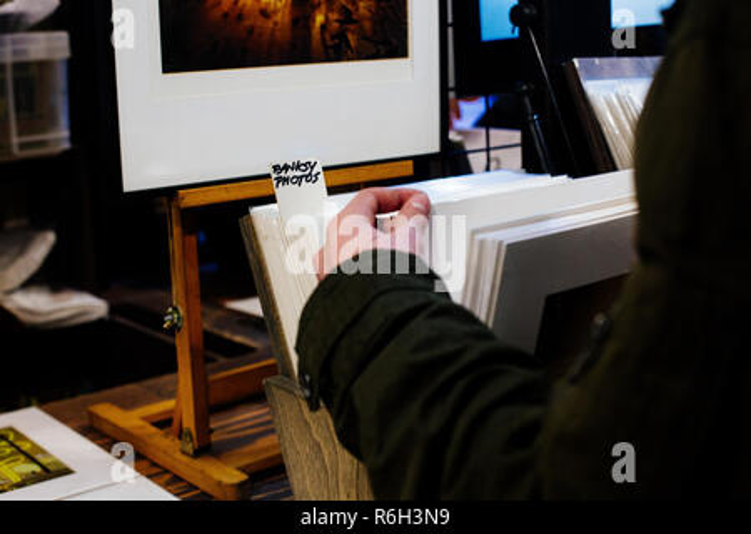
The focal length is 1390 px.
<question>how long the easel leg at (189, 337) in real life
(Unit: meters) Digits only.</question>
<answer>0.3</answer>
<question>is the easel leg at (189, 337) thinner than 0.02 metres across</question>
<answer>No.</answer>
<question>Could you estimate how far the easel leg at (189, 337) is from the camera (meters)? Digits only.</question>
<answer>1.6</answer>
